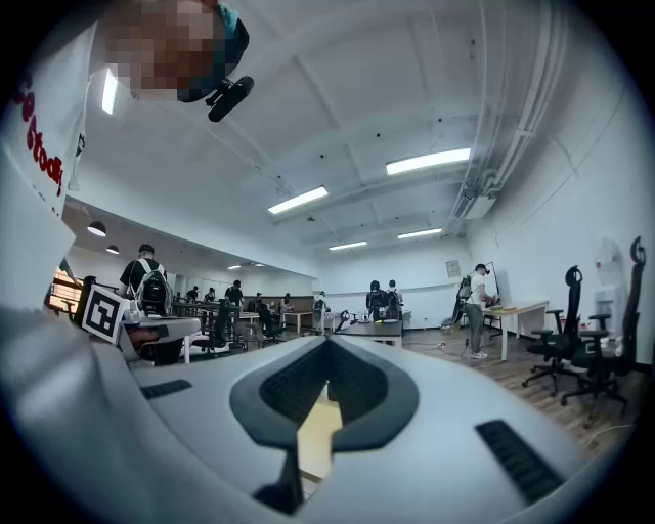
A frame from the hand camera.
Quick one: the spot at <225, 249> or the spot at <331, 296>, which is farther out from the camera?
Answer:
spot at <331, 296>
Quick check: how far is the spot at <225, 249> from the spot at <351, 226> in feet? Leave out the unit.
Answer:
11.8
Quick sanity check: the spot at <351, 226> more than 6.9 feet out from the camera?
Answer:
Yes
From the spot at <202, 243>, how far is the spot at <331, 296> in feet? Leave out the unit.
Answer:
15.6
